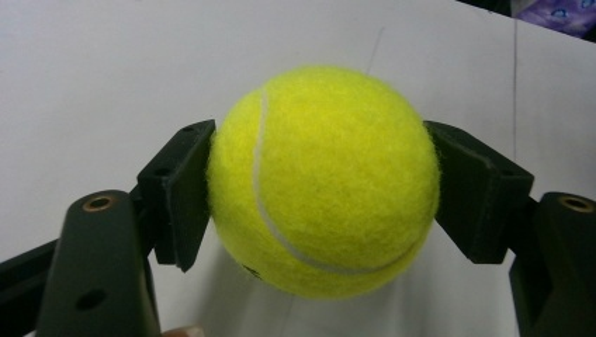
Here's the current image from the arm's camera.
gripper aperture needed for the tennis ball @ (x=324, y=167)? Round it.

Approx. 6 centimetres

